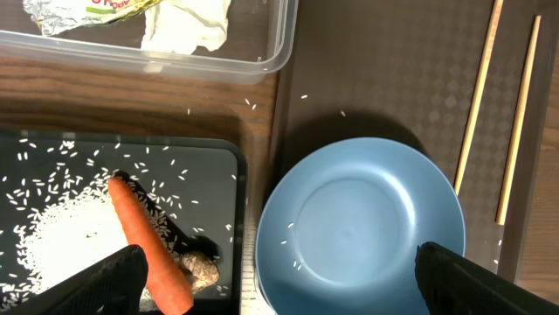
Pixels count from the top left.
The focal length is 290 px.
Along the tool's pointing axis, how far past the tip is the black tray @ (212, 158), in m? Round it.
0.19 meters

Where does the carrot @ (168, 283) sit, left or right, with respect to the gripper?
left

Where is the black tray @ (212, 158) left-right relative to the gripper fingers, and how far, in m? Round it.
left: 0.07 meters

If the end effector travels 0.056 meters straight along where it's pointed, does it stop short of the carrot @ (168, 283)? Return a boolean.
true

